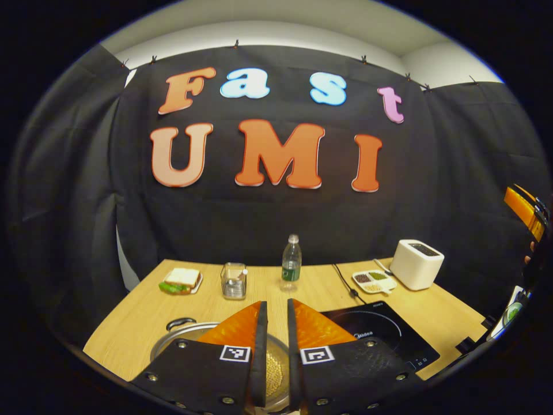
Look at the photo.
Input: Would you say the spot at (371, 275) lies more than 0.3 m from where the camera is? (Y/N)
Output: Y
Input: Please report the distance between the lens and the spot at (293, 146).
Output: 0.724 m
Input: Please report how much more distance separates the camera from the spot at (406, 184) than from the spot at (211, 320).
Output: 0.336 m
